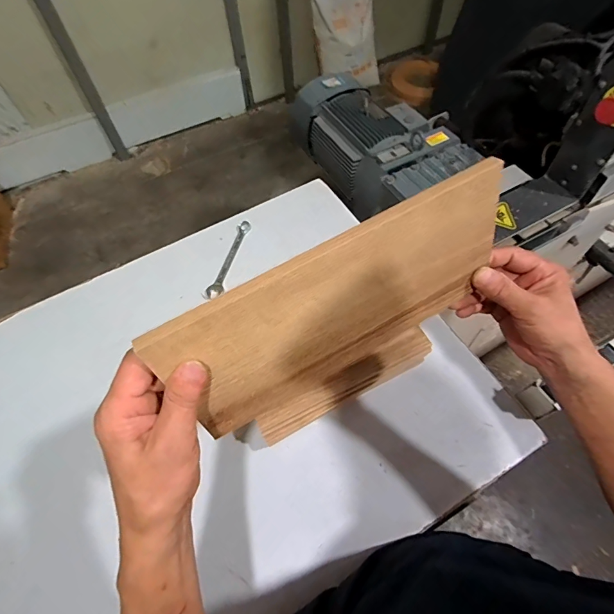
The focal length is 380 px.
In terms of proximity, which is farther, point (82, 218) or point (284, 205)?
point (82, 218)

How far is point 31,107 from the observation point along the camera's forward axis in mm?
2133

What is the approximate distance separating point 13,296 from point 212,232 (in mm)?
1789

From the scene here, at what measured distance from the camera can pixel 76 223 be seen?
2.225 metres

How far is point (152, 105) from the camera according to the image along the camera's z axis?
7.992 feet

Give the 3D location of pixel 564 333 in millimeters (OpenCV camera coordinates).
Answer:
(231, 24, 346)

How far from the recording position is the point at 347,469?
1.988ft

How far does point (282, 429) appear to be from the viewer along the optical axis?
0.589 meters

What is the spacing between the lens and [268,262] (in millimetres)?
837

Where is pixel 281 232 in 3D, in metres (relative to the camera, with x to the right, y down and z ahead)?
(-0.058, -0.170, 0.880)

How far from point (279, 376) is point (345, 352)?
0.064 meters

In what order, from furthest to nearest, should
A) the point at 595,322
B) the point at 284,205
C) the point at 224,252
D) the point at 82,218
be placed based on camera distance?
the point at 82,218 → the point at 595,322 → the point at 284,205 → the point at 224,252

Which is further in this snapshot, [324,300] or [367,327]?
[367,327]

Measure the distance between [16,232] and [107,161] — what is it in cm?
70.5

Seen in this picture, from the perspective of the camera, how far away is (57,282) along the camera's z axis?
2.059m

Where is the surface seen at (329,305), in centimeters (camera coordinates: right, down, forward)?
(1.8, -0.1, 30.3)

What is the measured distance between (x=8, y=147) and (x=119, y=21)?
0.958 metres

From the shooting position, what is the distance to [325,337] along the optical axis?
12.65 inches

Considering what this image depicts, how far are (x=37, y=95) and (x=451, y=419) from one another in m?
2.623

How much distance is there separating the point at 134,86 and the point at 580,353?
2713mm

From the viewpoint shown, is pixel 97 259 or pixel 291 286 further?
pixel 97 259

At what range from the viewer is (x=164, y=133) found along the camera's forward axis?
8.473 feet

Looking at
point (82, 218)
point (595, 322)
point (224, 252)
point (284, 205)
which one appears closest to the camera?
point (224, 252)
